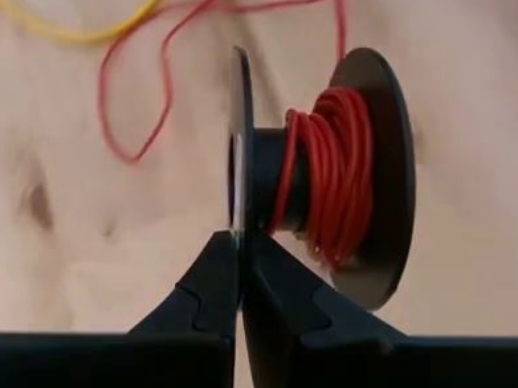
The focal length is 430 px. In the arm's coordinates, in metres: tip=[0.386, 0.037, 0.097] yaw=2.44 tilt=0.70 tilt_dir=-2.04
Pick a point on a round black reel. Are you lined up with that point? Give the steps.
Round black reel: at (366, 280)
Where the gripper would land if lowered vertically: (263, 279)
Offset right in the picture ~ 0.029 m
Offset up in the picture ~ -0.008 m
Picture right, in the arm's axes = (cos(yaw), sin(yaw)) = (cos(2.44), sin(2.44)) = (-0.764, 0.645)
Picture up, in the arm's axes = (-sin(yaw), cos(yaw)) = (-0.645, -0.764)
Move = offset right * picture right + offset up * picture up = 0.029 * (-0.764, 0.645) + (-0.008) * (-0.645, -0.764) = (-0.017, 0.025) m
Goal = tip + move = (0.386, 0.037) + (-0.017, 0.025) = (0.369, 0.062) m
Length of the move = sqrt((-0.017)**2 + 0.025**2) = 0.030 m
Lined up (within 0.02 m)? 0.030 >= 0.02, so no
